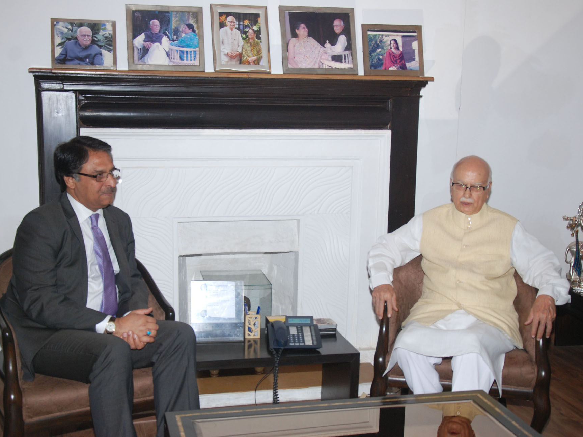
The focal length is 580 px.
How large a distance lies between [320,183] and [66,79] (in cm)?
143

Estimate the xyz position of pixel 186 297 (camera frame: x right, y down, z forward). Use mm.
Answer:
(-618, 463, 3402)

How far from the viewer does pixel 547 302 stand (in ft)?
8.13

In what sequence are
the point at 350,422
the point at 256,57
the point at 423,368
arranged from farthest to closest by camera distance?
the point at 256,57 > the point at 423,368 > the point at 350,422

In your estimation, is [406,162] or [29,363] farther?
[406,162]

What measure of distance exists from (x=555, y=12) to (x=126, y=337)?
3.06m

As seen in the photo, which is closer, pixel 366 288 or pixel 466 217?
pixel 466 217

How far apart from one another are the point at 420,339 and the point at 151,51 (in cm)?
192

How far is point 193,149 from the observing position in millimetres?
3082

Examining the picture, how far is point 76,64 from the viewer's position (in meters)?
2.86

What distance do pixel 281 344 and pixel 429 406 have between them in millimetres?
738

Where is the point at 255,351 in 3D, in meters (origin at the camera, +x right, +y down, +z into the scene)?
(-0.16, 0.60, 2.60)

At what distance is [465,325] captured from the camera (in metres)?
2.60

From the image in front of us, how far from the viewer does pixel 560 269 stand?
105 inches

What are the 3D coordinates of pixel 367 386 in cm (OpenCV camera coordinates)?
(42, 92, 320)

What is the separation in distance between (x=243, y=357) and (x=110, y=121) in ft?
4.45

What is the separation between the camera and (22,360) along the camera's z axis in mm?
2223

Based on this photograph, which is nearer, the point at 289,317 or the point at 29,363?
the point at 29,363

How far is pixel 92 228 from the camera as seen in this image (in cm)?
249

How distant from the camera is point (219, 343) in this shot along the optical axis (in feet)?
8.85

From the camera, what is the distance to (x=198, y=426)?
73.7 inches

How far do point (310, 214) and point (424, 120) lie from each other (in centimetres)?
86

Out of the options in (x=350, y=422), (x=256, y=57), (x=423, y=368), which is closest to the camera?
(x=350, y=422)
